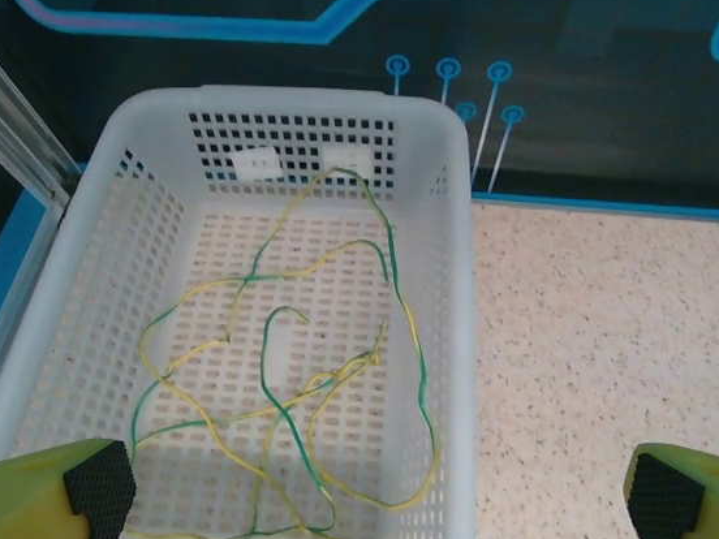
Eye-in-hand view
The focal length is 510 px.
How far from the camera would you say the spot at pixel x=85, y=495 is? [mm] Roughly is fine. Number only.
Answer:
82
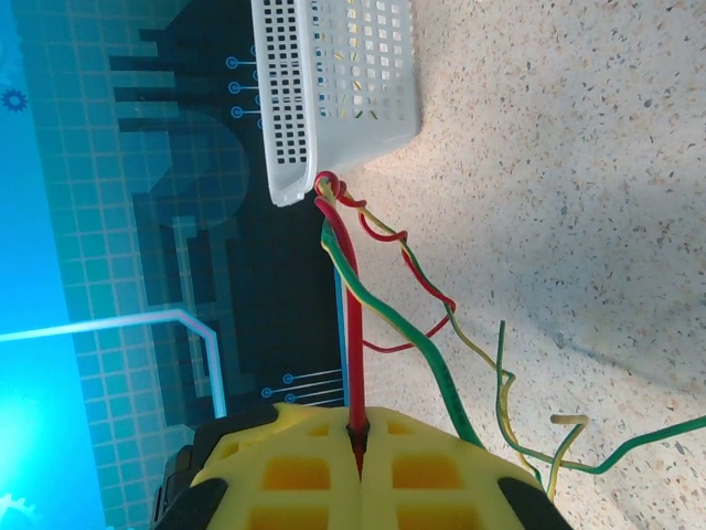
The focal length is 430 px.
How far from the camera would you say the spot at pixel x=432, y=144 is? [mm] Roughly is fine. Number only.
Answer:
350
